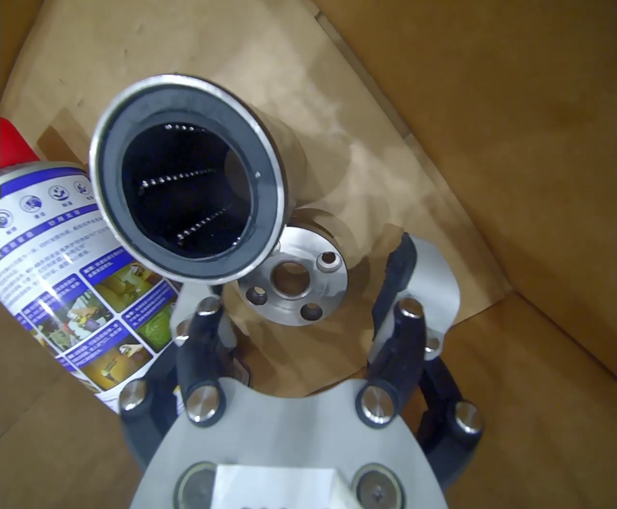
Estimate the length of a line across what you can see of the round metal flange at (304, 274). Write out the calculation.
Real span ≈ 5.6 cm
Opposite edges: (265, 318), (333, 243)
Apparent span = √((333 − 265)² + (318 − 243)²) = 101 px
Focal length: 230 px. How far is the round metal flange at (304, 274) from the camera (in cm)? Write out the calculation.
Depth = focal length × real span ÷ apparent span = 230 × 5.6 ÷ 101 = 12.8 cm
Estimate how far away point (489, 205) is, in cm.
8.9
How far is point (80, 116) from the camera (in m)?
0.12
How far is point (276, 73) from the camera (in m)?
0.10
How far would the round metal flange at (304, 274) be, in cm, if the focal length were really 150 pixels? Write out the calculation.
Depth = focal length × real span ÷ apparent span = 150 × 5.6 ÷ 101 = 8.3 cm
